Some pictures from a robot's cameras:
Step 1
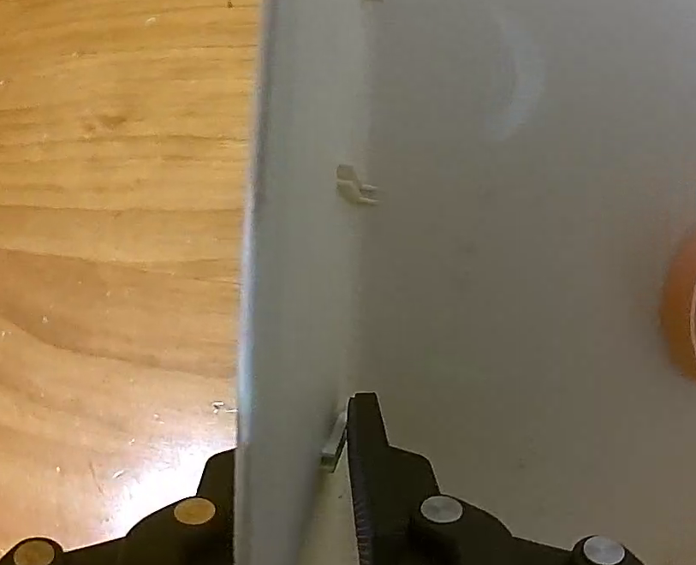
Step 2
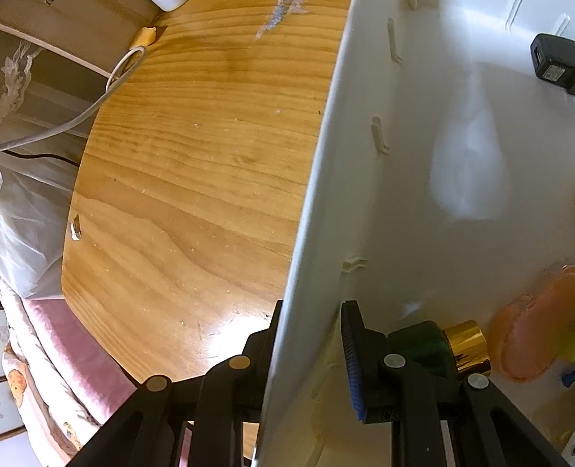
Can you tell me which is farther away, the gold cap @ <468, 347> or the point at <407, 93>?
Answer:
the point at <407, 93>
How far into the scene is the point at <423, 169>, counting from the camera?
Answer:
approximately 12.3 cm
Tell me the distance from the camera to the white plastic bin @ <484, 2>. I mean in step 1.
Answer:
approximately 13.3 cm
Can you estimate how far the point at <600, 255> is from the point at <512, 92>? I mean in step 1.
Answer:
approximately 5.1 cm
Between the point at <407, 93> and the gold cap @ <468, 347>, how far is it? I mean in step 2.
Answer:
approximately 13.0 cm
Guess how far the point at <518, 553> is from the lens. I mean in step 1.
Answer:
approximately 7.2 cm
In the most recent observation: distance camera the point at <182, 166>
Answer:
approximately 17.9 cm
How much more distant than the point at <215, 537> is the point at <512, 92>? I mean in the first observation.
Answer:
approximately 6.1 cm
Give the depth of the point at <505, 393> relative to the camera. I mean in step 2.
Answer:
approximately 10.0 cm
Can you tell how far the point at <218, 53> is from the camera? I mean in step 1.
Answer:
approximately 14.1 cm
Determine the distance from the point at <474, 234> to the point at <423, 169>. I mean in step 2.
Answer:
approximately 4.3 cm
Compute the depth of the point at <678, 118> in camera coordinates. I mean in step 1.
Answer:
approximately 12.9 cm
